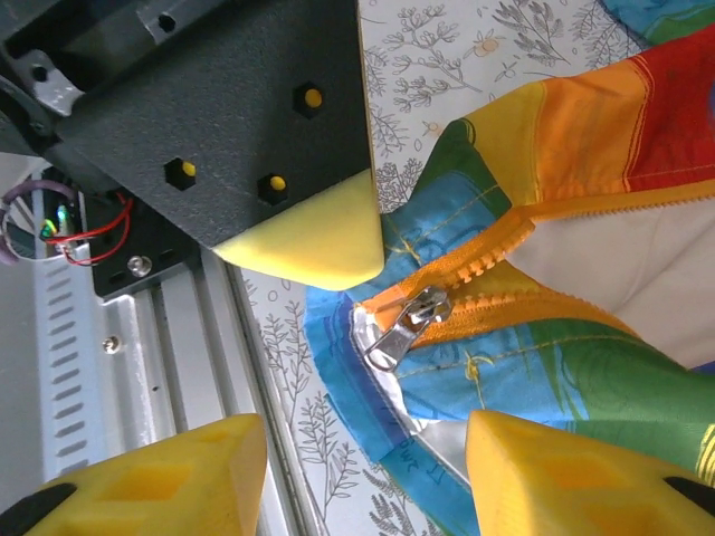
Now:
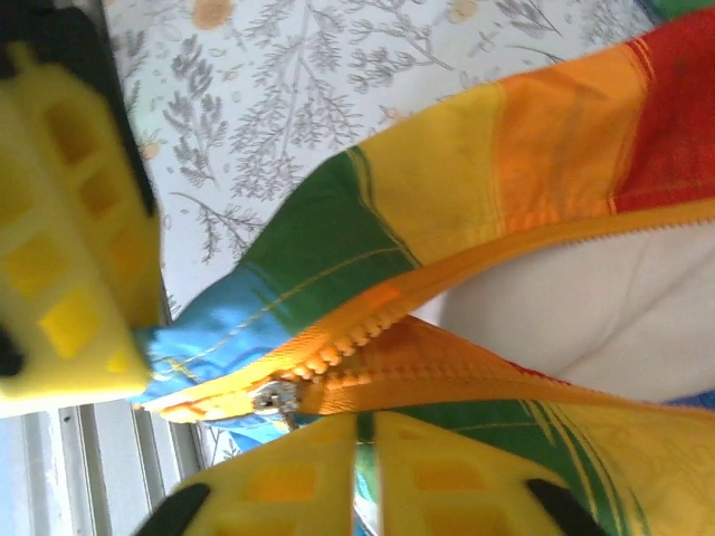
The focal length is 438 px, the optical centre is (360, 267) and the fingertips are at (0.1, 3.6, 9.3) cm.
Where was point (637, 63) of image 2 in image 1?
[640, 71]
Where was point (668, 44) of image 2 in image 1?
[662, 58]
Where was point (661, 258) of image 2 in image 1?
[673, 227]
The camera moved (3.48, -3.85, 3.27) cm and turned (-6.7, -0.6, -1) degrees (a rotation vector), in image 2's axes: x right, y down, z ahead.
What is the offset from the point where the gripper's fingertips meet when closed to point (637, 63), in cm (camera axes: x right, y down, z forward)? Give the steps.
In image 1: (640, 71)
Lens distortion: small
Corrected for the turn = (640, 71) rotated by (6.7, 0.6, 1) degrees = (668, 10)
Disparity in y = 10 - 63 = -53 px
Pixels from centre = 10 - 267 = -257 px
Depth = (focal length · move down - pixels from centre · move ahead) / disparity = (438 · (-3.85) - (-257) · 3.27) / (-53) = (-1686.3 - (-840.39)) / (-53) = -845.91 / (-53) = 16.0 cm
Right of the camera ≈ 10.3 cm
Down from the camera ≈ -7.6 cm
Offset = (right, down, depth) - fingertips = (10.3, -7.6, 16.0) - (0.1, 3.6, 9.3) = (10.2, -11.2, 6.7) cm
Would the fingertips close on that exact spot? no
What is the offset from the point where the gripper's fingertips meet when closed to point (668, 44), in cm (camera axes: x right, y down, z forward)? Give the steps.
In image 1: (662, 58)
Lens distortion: small
Corrected for the turn = (662, 58) rotated by (6.7, 0.6, 1) degrees = (694, -5)
Disparity in y = -5 - 44 = -49 px
Pixels from centre = -5 - 267 = -272 px
Depth = (focal length · move down - pixels from centre · move ahead) / disparity = (438 · (-3.85) - (-272) · 3.27) / (-49) = (-1686.3 - (-889.44)) / (-49) = -796.86 / (-49) = 16.3 cm
Right of the camera ≈ 11.6 cm
Down from the camera ≈ -8.5 cm
Offset = (right, down, depth) - fingertips = (11.6, -8.5, 16.3) - (0.1, 3.6, 9.3) = (11.5, -12.1, 7.0) cm
Would the fingertips close on that exact spot? no
